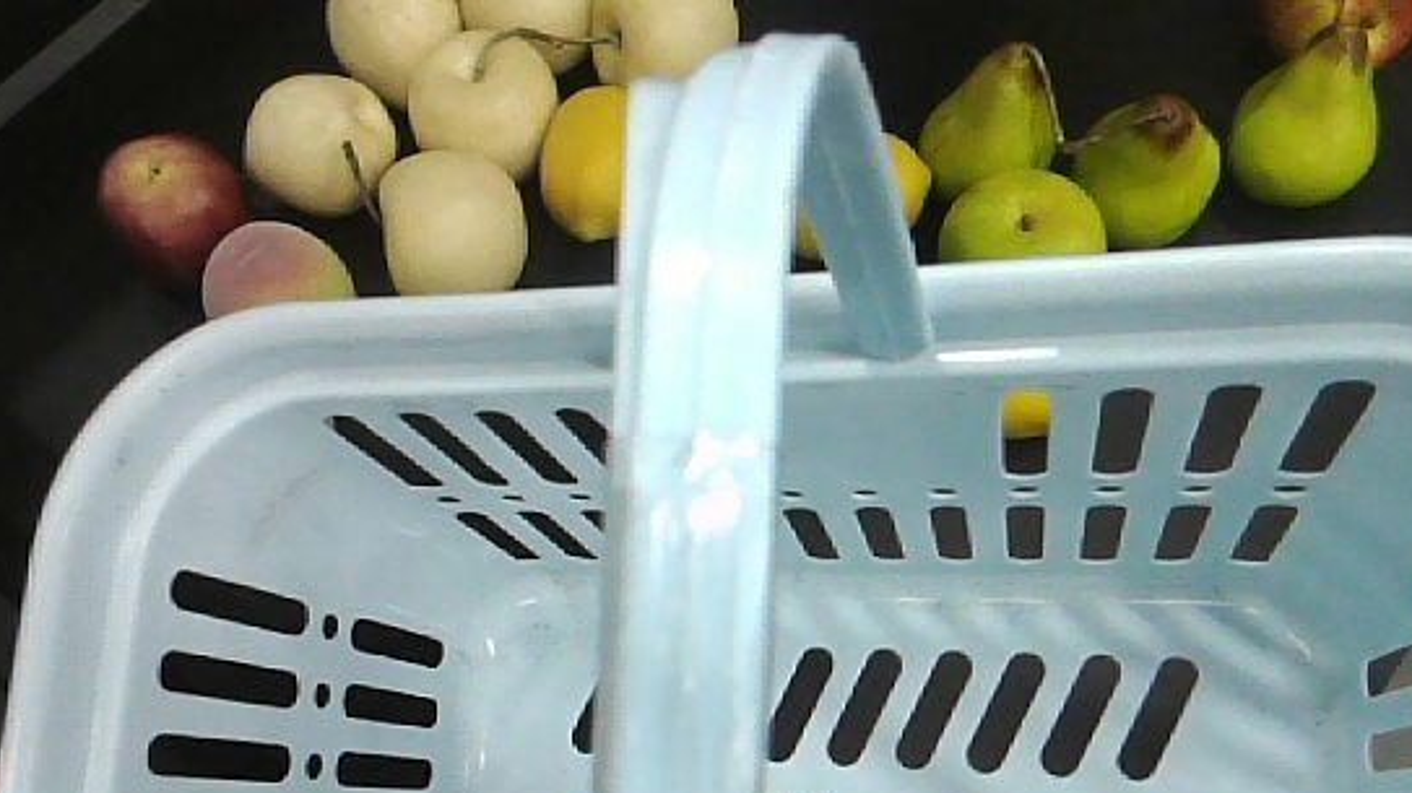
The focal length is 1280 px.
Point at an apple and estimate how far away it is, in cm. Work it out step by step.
Position in the image: (167, 193)
Edge pixels: (118, 146), (216, 243)
Size in pixels = √((216 - 118)² + (243 - 146)²) = 138 px
True size ≈ 6.8 cm
Depth = focal length · true size / size in pixels = 1280 · 6.8 / 138 = 63.1 cm
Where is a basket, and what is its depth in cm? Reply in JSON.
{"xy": [1135, 703], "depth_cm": 32.3}
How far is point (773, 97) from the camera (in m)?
0.106
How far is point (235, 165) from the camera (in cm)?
73.7
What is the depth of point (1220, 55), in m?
0.709
